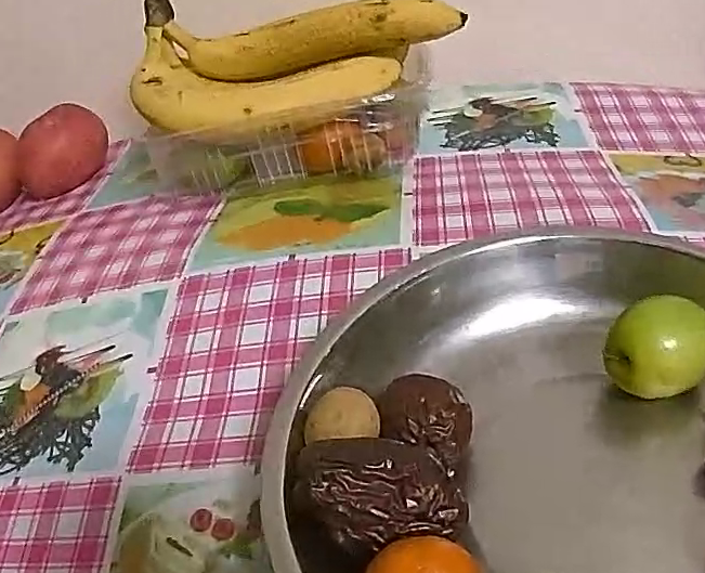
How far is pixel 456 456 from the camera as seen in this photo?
0.216 m

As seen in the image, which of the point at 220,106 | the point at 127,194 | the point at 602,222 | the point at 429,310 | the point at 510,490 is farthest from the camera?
the point at 127,194

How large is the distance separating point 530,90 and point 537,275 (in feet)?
0.868

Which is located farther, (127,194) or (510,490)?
(127,194)

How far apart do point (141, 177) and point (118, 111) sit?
0.113 m

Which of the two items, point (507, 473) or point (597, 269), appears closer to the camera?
point (507, 473)

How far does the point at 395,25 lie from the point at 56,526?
0.339m

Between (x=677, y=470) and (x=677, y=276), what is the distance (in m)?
0.092

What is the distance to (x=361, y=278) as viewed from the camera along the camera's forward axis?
323 mm

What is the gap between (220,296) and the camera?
0.335m

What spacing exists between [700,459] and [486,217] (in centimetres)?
17.5

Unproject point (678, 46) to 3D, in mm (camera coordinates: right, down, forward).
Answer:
(252, -218, 482)

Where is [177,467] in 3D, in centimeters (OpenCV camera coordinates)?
(-7.3, 7.0, 25.8)

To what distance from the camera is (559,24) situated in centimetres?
49.0

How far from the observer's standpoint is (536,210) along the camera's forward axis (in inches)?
13.64

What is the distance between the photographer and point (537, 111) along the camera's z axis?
1.548 feet

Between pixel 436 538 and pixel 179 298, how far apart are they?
8.26 inches

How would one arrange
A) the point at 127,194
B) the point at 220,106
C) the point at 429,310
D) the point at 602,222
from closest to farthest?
the point at 429,310 → the point at 602,222 → the point at 220,106 → the point at 127,194

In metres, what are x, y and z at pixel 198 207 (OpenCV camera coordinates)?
(-0.100, -0.055, 0.428)

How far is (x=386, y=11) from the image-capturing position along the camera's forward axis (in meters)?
0.402

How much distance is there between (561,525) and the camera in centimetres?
20.7

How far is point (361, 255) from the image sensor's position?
338mm

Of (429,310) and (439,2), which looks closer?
(429,310)
